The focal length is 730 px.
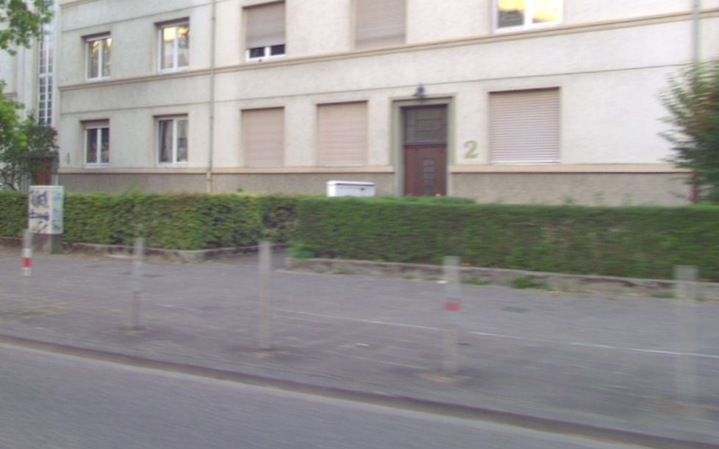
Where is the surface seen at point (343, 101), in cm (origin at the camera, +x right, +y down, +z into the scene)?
(-44, -322, 1968)

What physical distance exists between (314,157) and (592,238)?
35.1ft

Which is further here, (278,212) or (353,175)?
(353,175)

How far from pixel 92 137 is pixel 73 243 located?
12.1 meters

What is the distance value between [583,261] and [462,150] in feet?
25.6

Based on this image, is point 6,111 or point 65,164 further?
point 65,164

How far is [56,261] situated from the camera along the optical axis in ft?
43.5

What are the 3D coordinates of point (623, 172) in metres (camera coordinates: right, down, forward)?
(5.41, -1.10, 16.50)

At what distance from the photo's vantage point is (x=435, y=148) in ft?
61.9

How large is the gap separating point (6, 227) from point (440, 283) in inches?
409

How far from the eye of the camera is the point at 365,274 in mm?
11368

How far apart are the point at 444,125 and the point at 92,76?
13.8 metres

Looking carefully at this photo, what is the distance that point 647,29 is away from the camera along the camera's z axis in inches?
636

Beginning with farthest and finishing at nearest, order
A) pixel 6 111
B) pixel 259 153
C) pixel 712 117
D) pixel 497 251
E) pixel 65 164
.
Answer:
pixel 65 164 → pixel 259 153 → pixel 6 111 → pixel 712 117 → pixel 497 251

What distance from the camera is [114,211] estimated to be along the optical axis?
13.8 m

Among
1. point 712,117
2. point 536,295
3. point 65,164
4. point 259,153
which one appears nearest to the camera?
point 536,295

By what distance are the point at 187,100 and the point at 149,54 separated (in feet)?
7.75

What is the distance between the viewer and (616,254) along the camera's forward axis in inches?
416

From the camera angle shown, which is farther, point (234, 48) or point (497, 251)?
point (234, 48)

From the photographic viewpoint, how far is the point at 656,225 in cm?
1031

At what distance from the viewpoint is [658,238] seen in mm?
10365

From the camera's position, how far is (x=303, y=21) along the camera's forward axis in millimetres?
20139

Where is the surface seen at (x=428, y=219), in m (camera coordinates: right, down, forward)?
(0.99, -0.09, 11.21)
